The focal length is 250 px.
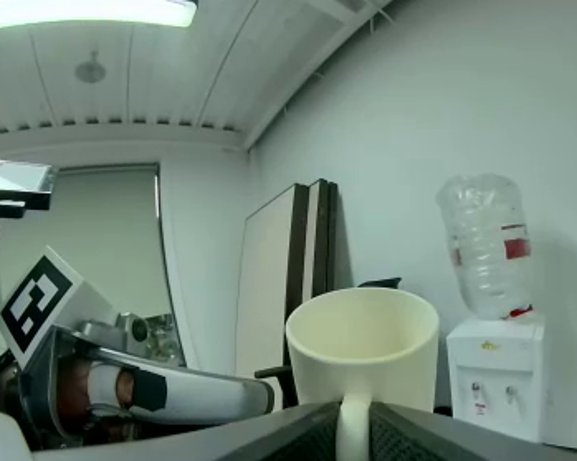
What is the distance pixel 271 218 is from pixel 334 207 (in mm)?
477

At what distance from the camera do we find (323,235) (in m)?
1.629

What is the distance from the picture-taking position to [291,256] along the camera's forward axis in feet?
5.182

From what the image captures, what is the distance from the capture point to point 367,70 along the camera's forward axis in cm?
160.0

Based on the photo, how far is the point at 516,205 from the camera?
0.550m

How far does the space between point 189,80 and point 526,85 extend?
2.420 meters

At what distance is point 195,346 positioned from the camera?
7.506 feet

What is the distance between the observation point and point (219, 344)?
235.7 cm

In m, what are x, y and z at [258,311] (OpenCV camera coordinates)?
(-0.229, 0.567, 1.762)

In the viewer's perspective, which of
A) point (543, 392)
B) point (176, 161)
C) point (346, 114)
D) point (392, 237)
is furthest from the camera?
point (176, 161)

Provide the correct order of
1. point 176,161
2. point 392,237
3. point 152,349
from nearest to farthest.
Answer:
point 392,237 < point 152,349 < point 176,161

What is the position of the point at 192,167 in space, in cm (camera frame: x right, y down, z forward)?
(-103.4, -68.4, 279.7)

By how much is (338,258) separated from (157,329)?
6.299 feet

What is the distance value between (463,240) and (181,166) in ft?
9.119

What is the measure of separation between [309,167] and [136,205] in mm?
1813

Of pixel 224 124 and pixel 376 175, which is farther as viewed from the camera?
pixel 224 124

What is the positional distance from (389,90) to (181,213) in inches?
85.05

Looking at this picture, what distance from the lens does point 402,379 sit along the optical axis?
8.8 cm

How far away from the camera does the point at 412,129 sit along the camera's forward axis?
1.282 meters

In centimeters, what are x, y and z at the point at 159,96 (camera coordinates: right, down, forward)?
(-122.7, -125.5, 229.3)

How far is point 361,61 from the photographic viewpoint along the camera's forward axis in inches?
65.43

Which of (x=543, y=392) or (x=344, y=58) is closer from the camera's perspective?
(x=543, y=392)

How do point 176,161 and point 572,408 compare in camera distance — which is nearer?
point 572,408
